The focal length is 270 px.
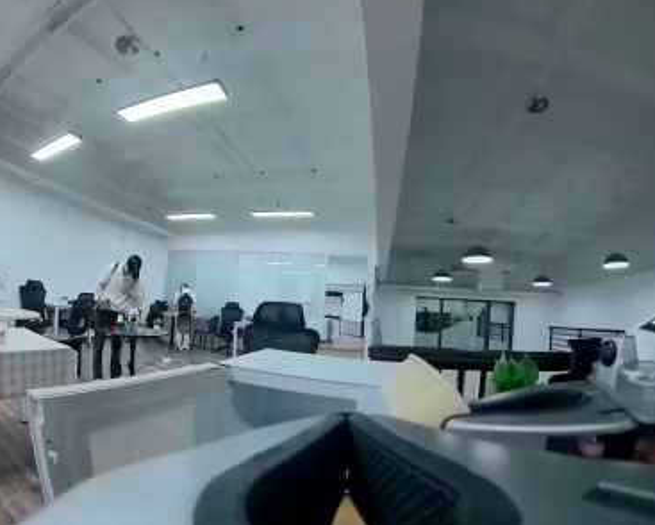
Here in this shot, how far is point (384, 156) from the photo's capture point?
1.64 m

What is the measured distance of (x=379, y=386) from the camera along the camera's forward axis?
0.45 m

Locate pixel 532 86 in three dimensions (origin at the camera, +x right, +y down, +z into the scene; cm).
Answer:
(188.1, -167.1, 188.2)

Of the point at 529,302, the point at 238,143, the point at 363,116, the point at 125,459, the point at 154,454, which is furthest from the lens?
the point at 529,302

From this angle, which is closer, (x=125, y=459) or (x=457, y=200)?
(x=125, y=459)

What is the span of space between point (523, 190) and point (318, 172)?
10.620ft

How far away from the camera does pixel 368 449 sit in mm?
85

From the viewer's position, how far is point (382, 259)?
4550 mm

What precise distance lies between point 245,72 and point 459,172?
9.489 ft

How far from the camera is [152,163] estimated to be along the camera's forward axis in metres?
4.21

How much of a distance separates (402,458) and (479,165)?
3.84 meters

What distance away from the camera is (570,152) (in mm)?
2444

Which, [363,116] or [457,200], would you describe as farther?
[457,200]

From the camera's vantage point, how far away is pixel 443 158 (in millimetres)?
3119

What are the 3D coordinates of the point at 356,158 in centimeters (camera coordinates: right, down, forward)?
(42.6, -159.3, 393.9)

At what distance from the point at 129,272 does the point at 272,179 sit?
2909 mm

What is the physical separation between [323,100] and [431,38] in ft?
4.80

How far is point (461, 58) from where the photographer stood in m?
1.85

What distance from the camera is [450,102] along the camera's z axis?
232.6 cm

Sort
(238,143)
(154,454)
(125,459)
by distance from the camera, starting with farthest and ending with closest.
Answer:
1. (238,143)
2. (154,454)
3. (125,459)

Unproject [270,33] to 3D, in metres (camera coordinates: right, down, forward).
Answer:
(-0.536, -2.126, 2.055)

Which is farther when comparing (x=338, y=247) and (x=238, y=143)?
(x=338, y=247)

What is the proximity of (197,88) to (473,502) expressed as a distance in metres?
2.57
